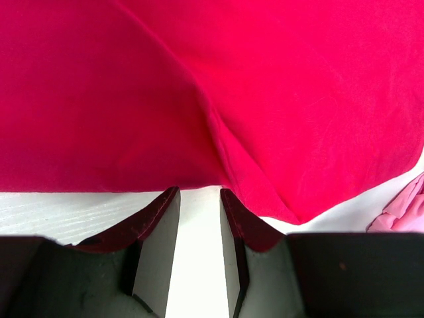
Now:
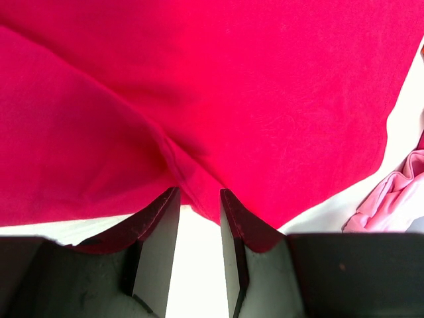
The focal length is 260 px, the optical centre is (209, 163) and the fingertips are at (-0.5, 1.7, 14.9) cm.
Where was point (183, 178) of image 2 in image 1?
[226, 154]
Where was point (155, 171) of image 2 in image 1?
[199, 144]
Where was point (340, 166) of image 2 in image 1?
[377, 159]
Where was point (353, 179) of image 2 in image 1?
[387, 175]
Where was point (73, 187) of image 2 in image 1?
[107, 153]
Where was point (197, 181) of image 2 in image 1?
[238, 160]
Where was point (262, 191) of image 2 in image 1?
[296, 180]
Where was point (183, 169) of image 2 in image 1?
[226, 145]
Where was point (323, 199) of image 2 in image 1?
[356, 193]
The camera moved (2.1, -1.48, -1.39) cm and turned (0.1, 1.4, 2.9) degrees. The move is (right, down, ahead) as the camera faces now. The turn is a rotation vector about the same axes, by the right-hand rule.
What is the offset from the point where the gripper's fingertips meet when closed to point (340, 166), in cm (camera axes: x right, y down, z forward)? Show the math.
In image 1: (377, 159)
Lens distortion: small
Corrected for the turn = (377, 159) rotated by (-0.1, -1.4, -2.9) degrees = (368, 151)
Disparity in x = 368 - 340 = 28 px
Pixels from centre = 368 - 209 = 159 px
Depth = (focal length * move right - pixels from centre * move ahead) / disparity = (260 * 2.1 - 159 * (-1.39)) / 28 = (546 - (-221.01)) / 28 = 767.01 / 28 = 27.4 cm
Right of the camera ~ 14.0 cm
Down from the camera ~ 0.4 cm
Offset = (right, down, depth) - fingertips = (14.0, 0.4, 27.4) - (-0.5, 1.7, 14.9) = (14.5, -1.3, 12.5) cm
Between the fingers? no
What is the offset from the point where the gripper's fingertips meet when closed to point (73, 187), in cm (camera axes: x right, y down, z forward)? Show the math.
In image 1: (107, 153)
Lens distortion: small
Corrected for the turn = (107, 153) rotated by (-0.1, -1.4, -2.9) degrees = (99, 159)
Disparity in y = 159 - 187 = -28 px
Pixels from centre = 159 - 163 = -4 px
Depth = (focal length * move down - pixels from centre * move ahead) / disparity = (260 * (-1.48) - (-4) * (-1.39)) / (-28) = (-384.8 - 5.56) / (-28) = -390.36 / (-28) = 13.9 cm
Right of the camera = (x - centre x) * depth / focal length = (73 - 209) * 13.9 / 260 = -7.3 cm
Down from the camera = (y - centre y) * depth / focal length = (187 - 163) * 13.9 / 260 = 1.3 cm
Offset = (right, down, depth) - fingertips = (-7.3, 1.3, 13.9) - (-0.5, 1.7, 14.9) = (-6.8, -0.4, -1.0) cm
Between the fingers? no
